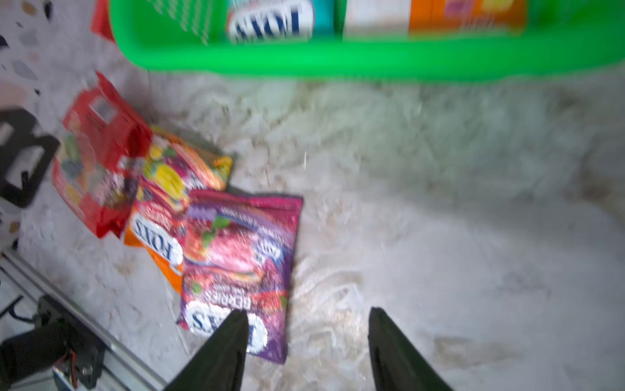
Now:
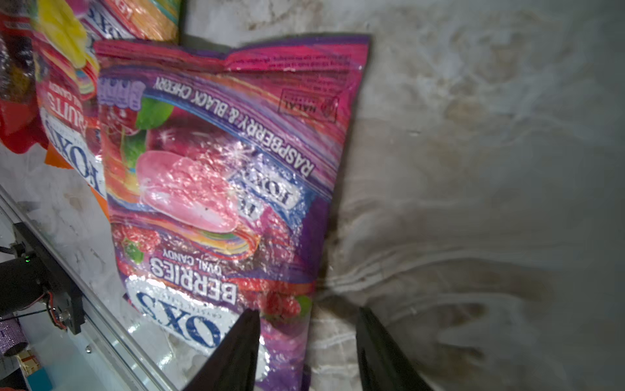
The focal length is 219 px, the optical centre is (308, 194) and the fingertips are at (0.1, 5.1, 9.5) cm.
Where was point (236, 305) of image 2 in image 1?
[250, 308]
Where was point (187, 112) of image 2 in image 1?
[236, 222]
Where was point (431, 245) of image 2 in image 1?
[328, 268]
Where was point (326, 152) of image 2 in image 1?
[289, 236]
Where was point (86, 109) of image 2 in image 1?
[173, 217]
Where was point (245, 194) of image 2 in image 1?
[258, 253]
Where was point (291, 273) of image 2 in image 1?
[278, 287]
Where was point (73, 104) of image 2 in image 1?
[165, 214]
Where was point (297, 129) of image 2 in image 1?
[278, 228]
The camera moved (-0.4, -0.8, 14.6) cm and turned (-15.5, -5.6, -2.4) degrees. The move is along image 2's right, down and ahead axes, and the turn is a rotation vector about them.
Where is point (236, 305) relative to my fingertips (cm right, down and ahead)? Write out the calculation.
Same point in image 1: (250, 308)
Lens distortion: small, but non-square pixels can throw off triangulation
Depth by eye ≈ 10.8 cm
Right of the camera ≈ -3.5 cm
Down from the camera ≈ 5.1 cm
Offset = (right, down, depth) - fingertips = (-3.5, 5.1, 10.8) - (0.1, 5.1, 9.5) = (-3.6, 0.0, 1.3) cm
Between the fingers? maybe
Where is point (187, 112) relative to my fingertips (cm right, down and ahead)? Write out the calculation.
Same point in image 1: (236, 222)
Lens distortion: small
Corrected for the turn = (236, 222) rotated by (15.5, 5.6, 2.4) degrees = (259, 160)
Disparity in x = 259 - 187 = 72 px
Pixels from centre = 259 - 308 = -49 px
Depth = (focal length × move right - pixels from centre × move ahead) / disparity = (219 × (-0.4) - (-49) × 14.6) / 72 = (-87.6 - (-715.4)) / 72 = 627.8 / 72 = 8.7 cm
Right of the camera ≈ -4.8 cm
Down from the camera ≈ -3.0 cm
Offset = (right, down, depth) - fingertips = (-4.8, -3.0, 8.7) - (0.1, 5.1, 9.5) = (-4.9, -8.1, -0.8) cm
Between the fingers? no
